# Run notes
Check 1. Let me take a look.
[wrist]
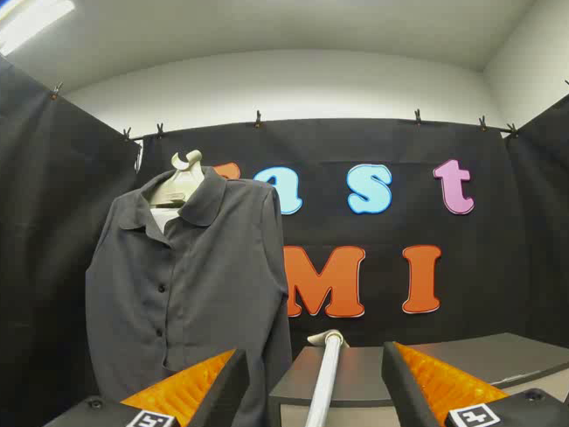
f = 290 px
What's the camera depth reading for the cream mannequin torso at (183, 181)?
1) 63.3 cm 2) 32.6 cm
1
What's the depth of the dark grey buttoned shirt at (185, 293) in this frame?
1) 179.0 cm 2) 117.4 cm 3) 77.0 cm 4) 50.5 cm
4
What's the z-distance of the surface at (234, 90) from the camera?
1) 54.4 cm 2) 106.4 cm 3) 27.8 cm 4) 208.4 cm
4
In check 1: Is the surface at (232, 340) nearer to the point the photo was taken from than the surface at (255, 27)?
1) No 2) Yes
2
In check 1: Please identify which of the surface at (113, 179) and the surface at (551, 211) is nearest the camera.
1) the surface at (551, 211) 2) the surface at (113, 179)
1
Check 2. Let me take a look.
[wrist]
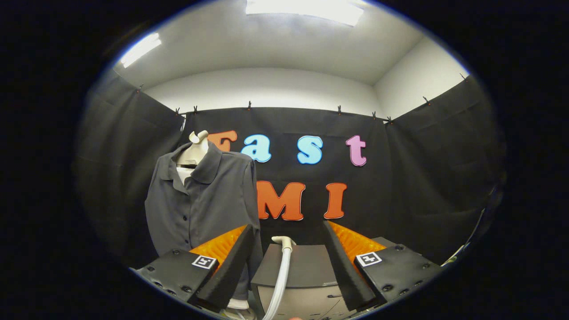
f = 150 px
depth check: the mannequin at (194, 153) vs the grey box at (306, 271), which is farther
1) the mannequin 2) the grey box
1
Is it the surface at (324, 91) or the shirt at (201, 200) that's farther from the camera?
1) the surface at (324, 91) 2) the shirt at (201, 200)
1
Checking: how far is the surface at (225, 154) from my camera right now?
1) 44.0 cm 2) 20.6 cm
1
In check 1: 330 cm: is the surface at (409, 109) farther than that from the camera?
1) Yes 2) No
2
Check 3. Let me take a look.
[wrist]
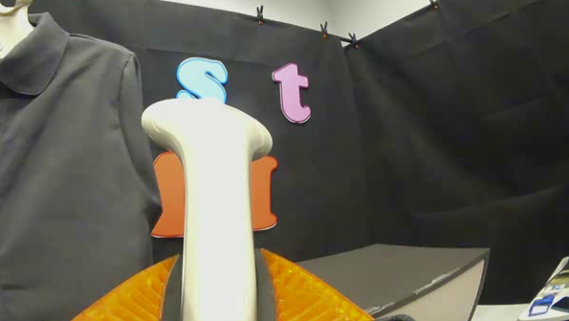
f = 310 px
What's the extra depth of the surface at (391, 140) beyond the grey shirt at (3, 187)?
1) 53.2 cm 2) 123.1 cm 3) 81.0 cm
2
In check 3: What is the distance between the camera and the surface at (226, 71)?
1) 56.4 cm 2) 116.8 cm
2
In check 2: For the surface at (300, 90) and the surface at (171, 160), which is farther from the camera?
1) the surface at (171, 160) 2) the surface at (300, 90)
2
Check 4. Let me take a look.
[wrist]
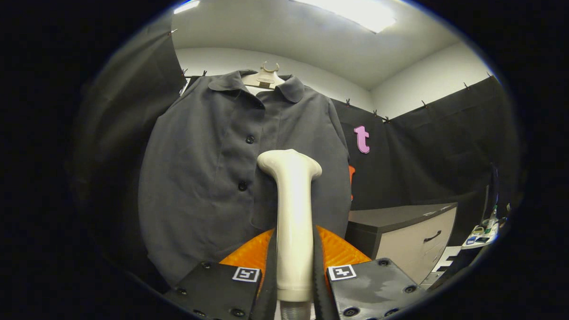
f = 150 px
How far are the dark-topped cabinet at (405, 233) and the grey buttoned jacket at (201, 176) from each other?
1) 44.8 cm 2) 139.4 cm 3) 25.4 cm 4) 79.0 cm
1
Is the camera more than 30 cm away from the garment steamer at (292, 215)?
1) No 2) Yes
1
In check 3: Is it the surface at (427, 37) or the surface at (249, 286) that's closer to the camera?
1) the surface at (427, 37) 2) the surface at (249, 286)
2
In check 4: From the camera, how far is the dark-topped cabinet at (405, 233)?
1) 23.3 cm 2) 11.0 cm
1
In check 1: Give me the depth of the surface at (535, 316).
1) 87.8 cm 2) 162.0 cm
1
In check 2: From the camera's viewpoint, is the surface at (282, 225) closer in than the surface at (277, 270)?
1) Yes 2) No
2
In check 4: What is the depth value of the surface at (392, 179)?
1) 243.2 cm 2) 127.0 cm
2
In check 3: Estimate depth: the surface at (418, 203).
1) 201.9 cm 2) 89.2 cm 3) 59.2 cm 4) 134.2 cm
4
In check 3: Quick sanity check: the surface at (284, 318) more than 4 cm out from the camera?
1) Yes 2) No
1
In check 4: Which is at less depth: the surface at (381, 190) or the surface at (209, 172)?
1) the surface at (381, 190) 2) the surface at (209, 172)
2
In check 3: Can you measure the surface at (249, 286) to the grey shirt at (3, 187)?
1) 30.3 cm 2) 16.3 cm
1
